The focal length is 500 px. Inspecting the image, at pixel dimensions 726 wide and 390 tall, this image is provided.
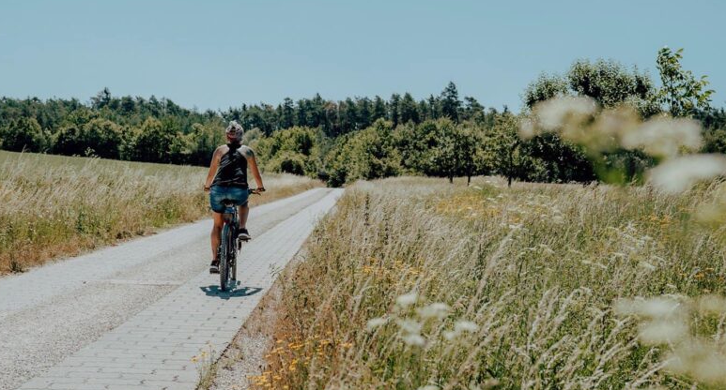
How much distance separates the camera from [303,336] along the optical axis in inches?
175

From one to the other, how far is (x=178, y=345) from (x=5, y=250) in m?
5.78

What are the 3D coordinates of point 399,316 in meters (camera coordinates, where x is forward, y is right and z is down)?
(3.88, 0.29, 0.95)

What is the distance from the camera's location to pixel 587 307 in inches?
155

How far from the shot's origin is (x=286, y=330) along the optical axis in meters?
5.05

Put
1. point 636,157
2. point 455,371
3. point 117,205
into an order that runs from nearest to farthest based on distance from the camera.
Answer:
1. point 636,157
2. point 455,371
3. point 117,205

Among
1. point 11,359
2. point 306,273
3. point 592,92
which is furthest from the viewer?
point 306,273

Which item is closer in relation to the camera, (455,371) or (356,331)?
(455,371)

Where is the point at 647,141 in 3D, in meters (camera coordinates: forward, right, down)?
(1.01, 0.58, -0.11)

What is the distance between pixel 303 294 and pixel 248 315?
1042mm

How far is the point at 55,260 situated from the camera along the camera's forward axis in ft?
30.1

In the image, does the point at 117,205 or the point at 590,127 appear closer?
the point at 590,127

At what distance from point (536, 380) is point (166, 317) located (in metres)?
4.72

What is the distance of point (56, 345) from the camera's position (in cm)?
503

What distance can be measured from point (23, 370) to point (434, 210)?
9455mm

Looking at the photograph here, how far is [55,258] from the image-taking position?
925 cm

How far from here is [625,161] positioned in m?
0.98

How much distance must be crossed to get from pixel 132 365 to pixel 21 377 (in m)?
0.88

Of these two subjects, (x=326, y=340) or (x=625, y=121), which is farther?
(x=326, y=340)

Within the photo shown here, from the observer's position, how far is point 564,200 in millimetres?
8644

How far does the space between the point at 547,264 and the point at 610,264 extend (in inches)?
32.5

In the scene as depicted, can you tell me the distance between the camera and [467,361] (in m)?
2.64

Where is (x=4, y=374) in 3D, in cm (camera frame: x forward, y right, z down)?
(432, -312, 157)
